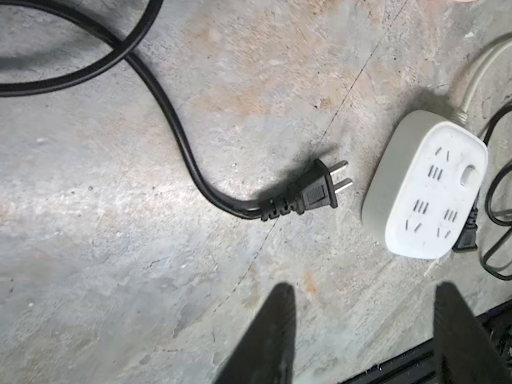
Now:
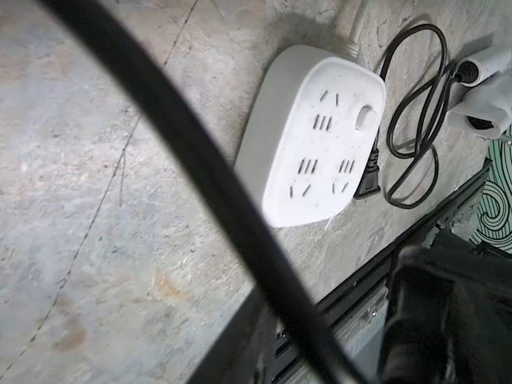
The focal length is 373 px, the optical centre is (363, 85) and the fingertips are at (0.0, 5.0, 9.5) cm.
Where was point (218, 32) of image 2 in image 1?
[368, 96]
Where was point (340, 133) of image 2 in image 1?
[447, 185]
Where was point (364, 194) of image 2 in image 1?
[462, 249]
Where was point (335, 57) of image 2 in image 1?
[449, 121]
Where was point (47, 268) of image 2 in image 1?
[251, 241]
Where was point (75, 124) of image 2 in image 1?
[284, 146]
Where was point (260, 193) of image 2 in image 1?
[384, 220]
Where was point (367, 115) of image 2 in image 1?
[471, 173]
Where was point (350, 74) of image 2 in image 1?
[459, 136]
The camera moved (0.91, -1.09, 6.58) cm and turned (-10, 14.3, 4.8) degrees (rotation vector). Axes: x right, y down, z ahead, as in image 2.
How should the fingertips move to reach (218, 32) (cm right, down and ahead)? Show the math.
In image 1: (368, 96)
Lens distortion: small
With the camera's turn undone = (368, 96) rotated by (10, -14.3, -4.8) degrees = (271, 33)
Shift in x = 271 - 218 = 53 px
Pixels from centre = 271 - 363 = -92 px
Depth = (focal length * move right - pixels from centre * move ahead) / shift = (373 * 0.91 - (-92) * 6.58) / 53 = (339.43 - (-605.36)) / 53 = 944.79 / 53 = 17.8 cm
Right of the camera = (x - centre x) * depth / focal length = (218 - 363) * 17.8 / 373 = -6.9 cm
Down from the camera = (y - centre y) * depth / focal length = (32 - 85) * 17.8 / 373 = -2.5 cm
From the fingertips = (right, down, depth) - fingertips = (-6.9, -2.5, 17.8) - (0.0, 5.0, 9.5) = (-6.9, -7.5, 8.3) cm
Would the fingertips close on that exact spot? no
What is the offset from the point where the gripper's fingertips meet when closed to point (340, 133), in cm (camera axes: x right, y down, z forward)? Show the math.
In image 1: (447, 185)
Lens distortion: small, but non-square pixels can throw off triangulation
Estimated depth ~ 23.0 cm
Right of the camera ~ -1.4 cm
Down from the camera ~ 2.8 cm
From the fingertips = (right, down, depth) - fingertips = (-1.4, 2.8, 23.0) - (0.0, 5.0, 9.5) = (-1.4, -2.2, 13.5) cm
Would the fingertips close on that exact spot? no
